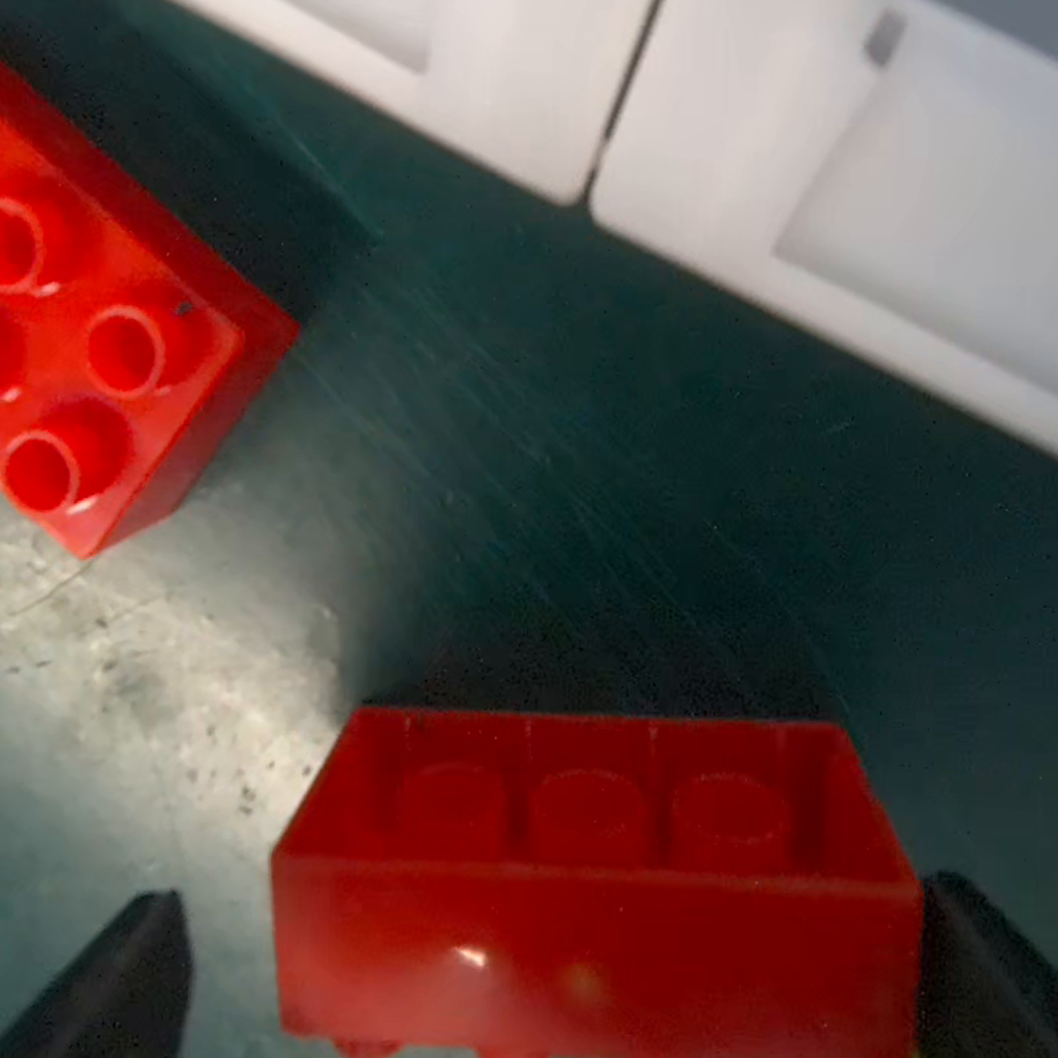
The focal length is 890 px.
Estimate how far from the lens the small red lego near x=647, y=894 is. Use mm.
83 mm
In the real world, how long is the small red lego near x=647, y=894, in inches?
2.4 in
